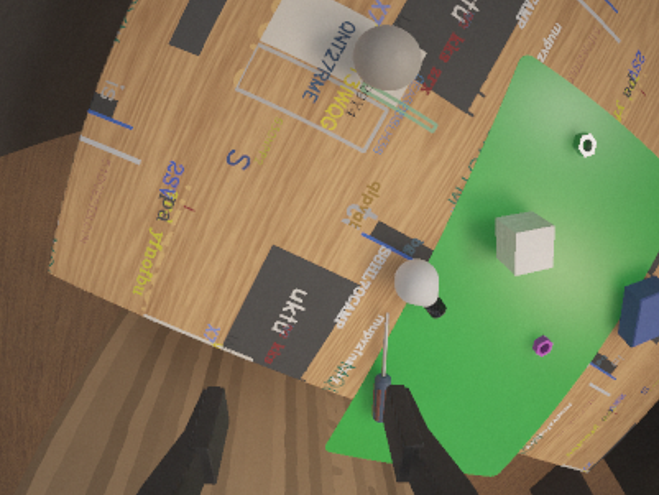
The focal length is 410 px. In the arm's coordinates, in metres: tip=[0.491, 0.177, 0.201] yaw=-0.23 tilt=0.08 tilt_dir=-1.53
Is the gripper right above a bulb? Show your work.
Bulb: at (419, 286)
Going straight down, the gripper lands at: (299, 254)
Error right in the picture ≈ 0.077 m
Error up in the picture ≈ -0.011 m
Picture right, in the arm's axes = (cos(yaw), sin(yaw)) = (cos(-0.23), sin(-0.23)) = (0.974, -0.228)
Picture up, in the arm's axes = (-sin(yaw), cos(yaw)) = (0.228, 0.974)
Move = error right · picture right + error up · picture up = 0.077 · (0.974, -0.228) + (-0.011) · (0.228, 0.974) = (0.072, -0.028) m
Goal = tip + move = (0.491, 0.177) + (0.072, -0.028) = (0.563, 0.149) m
Distance to move = √(0.072² + (-0.028)²) = 0.077 m
Lined up (within 0.02 m)? 0.077 ≥ 0.02, so no
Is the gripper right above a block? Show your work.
Block: at (643, 311)
Going straight down, the gripper lands at: (299, 254)
Error right in the picture ≈ 0.309 m
Error up in the picture ≈ -0.043 m
Picture right, in the arm's axes = (cos(yaw), sin(yaw)) = (cos(-0.23), sin(-0.23)) = (0.974, -0.228)
Picture up, in the arm's axes = (-sin(yaw), cos(yaw)) = (0.228, 0.974)
Move = error right · picture right + error up · picture up = 0.309 · (0.974, -0.228) + (-0.043) · (0.228, 0.974) = (0.291, -0.112) m
Goal = tip + move = (0.491, 0.177) + (0.291, -0.112) = (0.782, 0.065) m
Distance to move = √(0.291² + (-0.112)²) = 0.312 m
Lined up (within 0.02 m)? 0.312 ≥ 0.02, so no
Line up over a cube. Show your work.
Cube: at (525, 242)
Going straight down, the gripper lands at: (299, 254)
Error right in the picture ≈ 0.151 m
Error up in the picture ≈ 0.022 m
Picture right, in the arm's axes = (cos(yaw), sin(yaw)) = (cos(-0.23), sin(-0.23)) = (0.974, -0.228)
Picture up, in the arm's axes = (-sin(yaw), cos(yaw)) = (0.228, 0.974)
Move = error right · picture right + error up · picture up = 0.151 · (0.974, -0.228) + 0.022 · (0.228, 0.974) = (0.152, -0.013) m
Goal = tip + move = (0.491, 0.177) + (0.152, -0.013) = (0.643, 0.164) m
Distance to move = √(0.152² + (-0.013)²) = 0.153 m
Lined up already (within 0.02 m)? 0.153 ≥ 0.02, so no
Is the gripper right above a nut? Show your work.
Nut: at (589, 145)
Going straight down, the gripper lands at: (299, 254)
Error right in the picture ≈ 0.216 m
Error up in the picture ≈ 0.091 m
Picture right, in the arm's axes = (cos(yaw), sin(yaw)) = (cos(-0.23), sin(-0.23)) = (0.974, -0.228)
Picture up, in the arm's axes = (-sin(yaw), cos(yaw)) = (0.228, 0.974)
Move = error right · picture right + error up · picture up = 0.216 · (0.974, -0.228) + 0.091 · (0.228, 0.974) = (0.231, 0.039) m
Goal = tip + move = (0.491, 0.177) + (0.231, 0.039) = (0.722, 0.216) m
Distance to move = √(0.231² + 0.039²) = 0.234 m
Lined up (within 0.02 m)? 0.234 ≥ 0.02, so no
